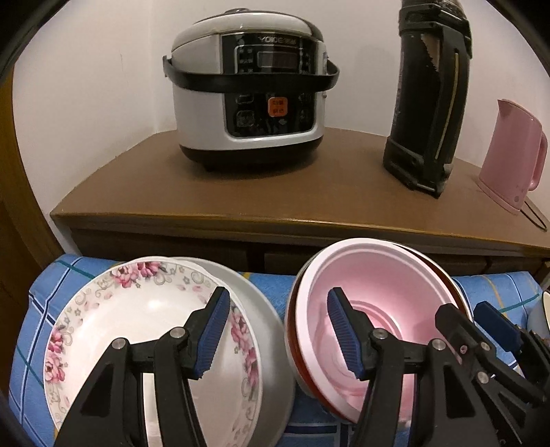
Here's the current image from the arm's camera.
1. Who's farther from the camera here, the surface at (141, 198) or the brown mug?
There isn't a brown mug in this view.
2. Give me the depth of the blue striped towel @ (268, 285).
186 millimeters
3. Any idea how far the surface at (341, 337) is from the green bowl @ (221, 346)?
This image doesn't seem to have a green bowl in it.
